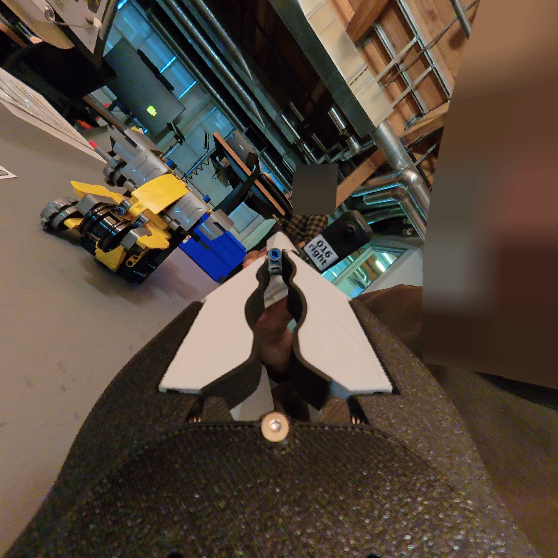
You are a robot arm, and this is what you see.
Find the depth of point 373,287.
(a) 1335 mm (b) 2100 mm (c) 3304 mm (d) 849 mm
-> c
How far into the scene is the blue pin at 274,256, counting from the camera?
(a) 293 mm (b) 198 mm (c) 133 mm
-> c
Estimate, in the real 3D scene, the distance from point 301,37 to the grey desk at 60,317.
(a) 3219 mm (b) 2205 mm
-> a
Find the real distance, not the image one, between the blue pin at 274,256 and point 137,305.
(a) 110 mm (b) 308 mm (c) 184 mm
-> c
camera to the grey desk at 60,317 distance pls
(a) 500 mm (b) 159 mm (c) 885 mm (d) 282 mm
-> b
